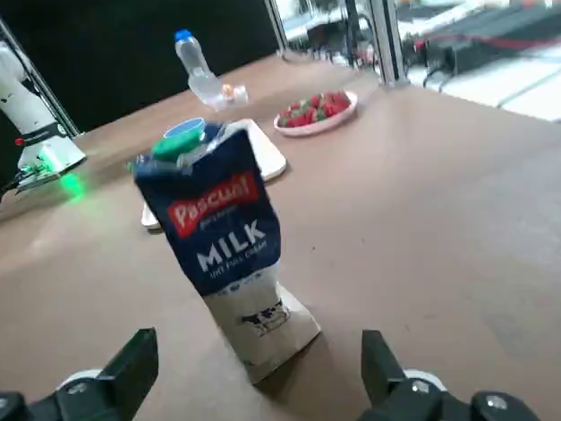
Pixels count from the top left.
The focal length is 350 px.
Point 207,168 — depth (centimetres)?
19 centimetres

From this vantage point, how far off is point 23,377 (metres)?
0.37 metres

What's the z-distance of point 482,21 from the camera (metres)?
0.76 metres

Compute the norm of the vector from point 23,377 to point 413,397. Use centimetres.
44 centimetres

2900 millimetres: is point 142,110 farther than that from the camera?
no

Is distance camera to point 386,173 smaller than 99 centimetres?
yes

